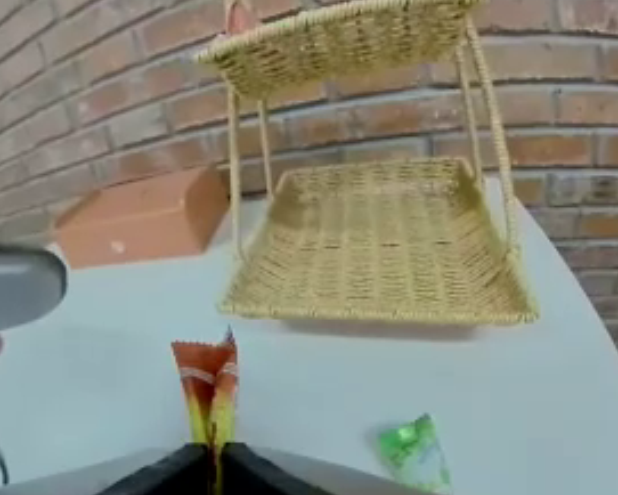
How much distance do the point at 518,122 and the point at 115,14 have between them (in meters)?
0.57

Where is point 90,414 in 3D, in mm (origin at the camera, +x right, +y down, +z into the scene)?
(-179, 142, 230)

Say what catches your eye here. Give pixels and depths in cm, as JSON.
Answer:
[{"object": "table", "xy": [39, 363], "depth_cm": 28.5}, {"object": "red-orange sachet", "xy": [206, 384], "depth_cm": 11.7}, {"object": "green packet", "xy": [409, 448], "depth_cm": 17.2}, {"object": "basket", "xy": [384, 249], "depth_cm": 34.1}]

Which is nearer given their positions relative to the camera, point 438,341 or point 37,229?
point 438,341

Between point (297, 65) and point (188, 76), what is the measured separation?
0.34m

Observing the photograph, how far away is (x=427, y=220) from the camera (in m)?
0.37

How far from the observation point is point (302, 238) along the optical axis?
37.7 cm

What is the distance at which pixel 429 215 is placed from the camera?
0.38m

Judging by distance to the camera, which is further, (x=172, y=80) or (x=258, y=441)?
(x=172, y=80)

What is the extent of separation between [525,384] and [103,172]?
0.65 metres

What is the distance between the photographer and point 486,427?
7.86 inches

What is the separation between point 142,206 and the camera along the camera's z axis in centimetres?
41.8

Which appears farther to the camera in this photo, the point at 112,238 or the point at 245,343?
the point at 112,238

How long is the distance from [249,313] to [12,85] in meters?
0.64

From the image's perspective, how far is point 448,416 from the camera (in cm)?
21.0

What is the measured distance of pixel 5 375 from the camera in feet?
0.89

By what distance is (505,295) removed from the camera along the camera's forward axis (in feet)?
0.79

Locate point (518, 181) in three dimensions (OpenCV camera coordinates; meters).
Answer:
(0.303, -0.096, 0.486)
